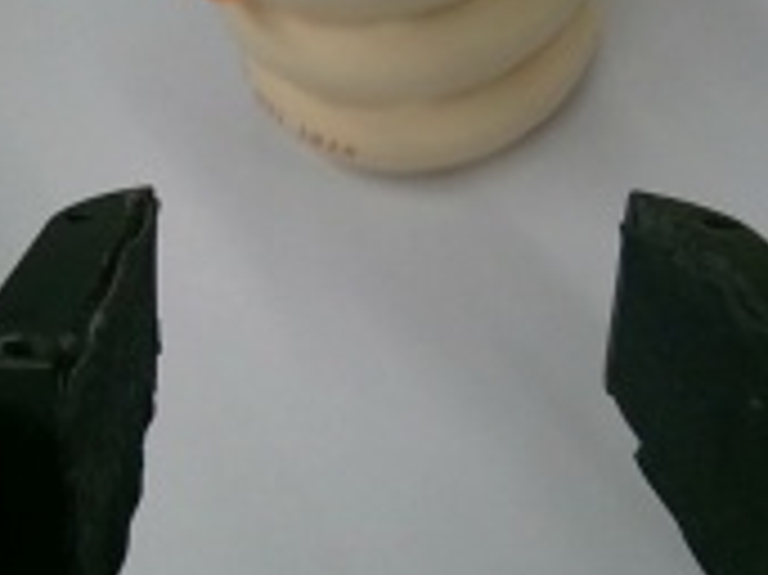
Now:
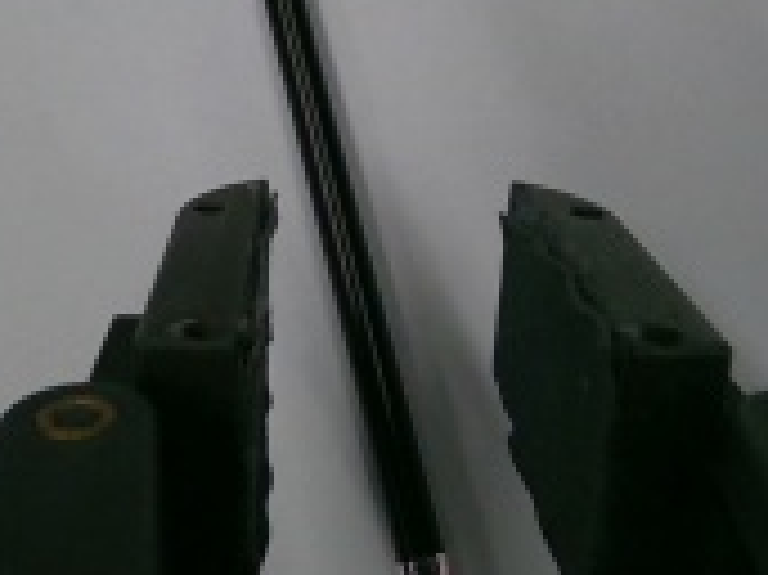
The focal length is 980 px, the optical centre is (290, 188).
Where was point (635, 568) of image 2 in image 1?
on the gripper
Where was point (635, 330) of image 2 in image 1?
on the gripper
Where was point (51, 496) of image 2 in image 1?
on the gripper
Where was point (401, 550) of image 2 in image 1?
out of view
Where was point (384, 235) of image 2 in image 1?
out of view
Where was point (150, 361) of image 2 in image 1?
on the gripper
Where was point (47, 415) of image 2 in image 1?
on the gripper
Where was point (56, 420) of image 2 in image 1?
on the gripper
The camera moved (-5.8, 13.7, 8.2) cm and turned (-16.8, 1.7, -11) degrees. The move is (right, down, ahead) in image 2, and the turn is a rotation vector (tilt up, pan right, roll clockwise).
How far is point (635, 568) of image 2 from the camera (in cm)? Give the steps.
Match in image 1: it moves with the camera, so can't triangulate
Depth: about 7.3 cm
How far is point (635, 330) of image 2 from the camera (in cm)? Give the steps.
Match in image 1: it moves with the camera, so can't triangulate
Depth: about 7.1 cm
